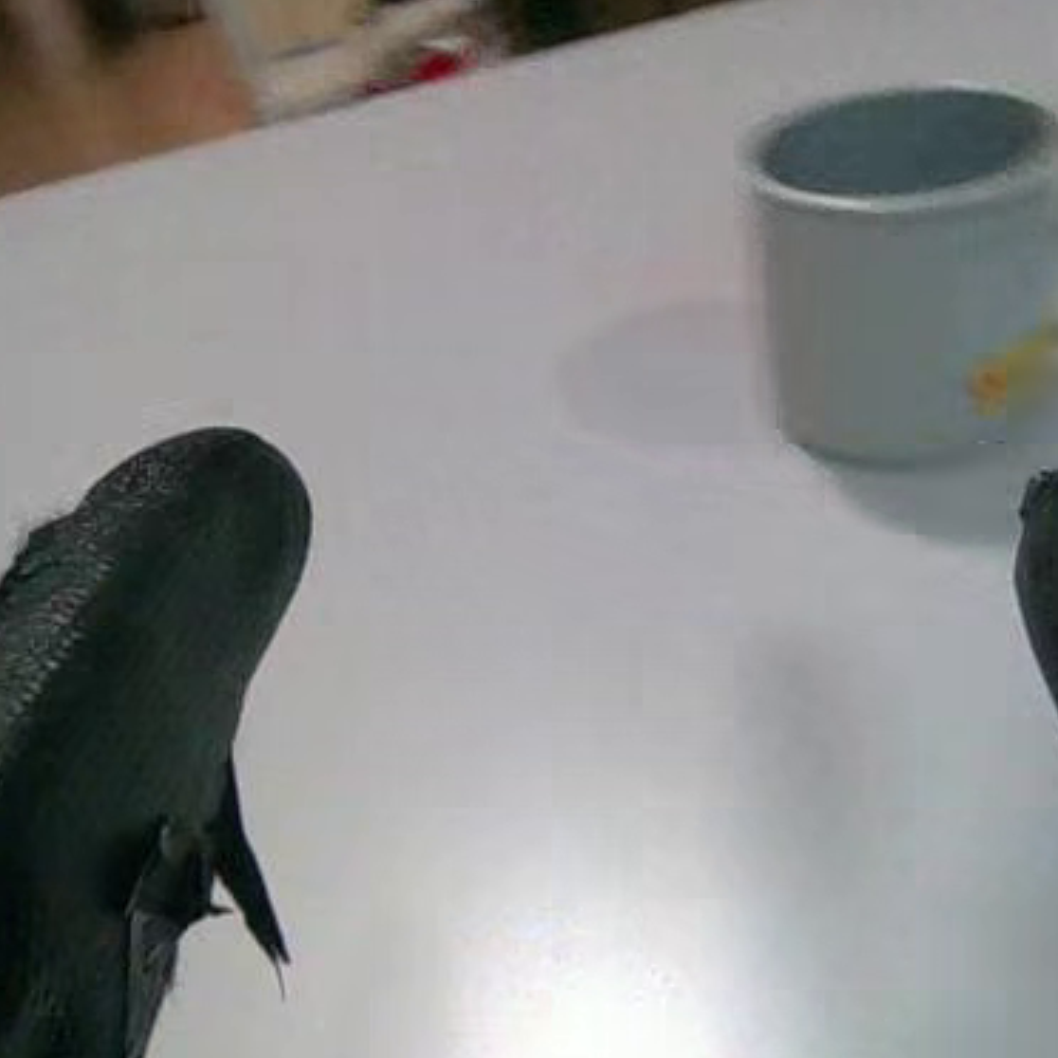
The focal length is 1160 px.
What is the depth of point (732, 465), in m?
0.313
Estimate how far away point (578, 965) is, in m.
0.203
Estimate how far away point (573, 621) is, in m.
0.273
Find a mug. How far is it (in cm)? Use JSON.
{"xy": [928, 214], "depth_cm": 25.2}
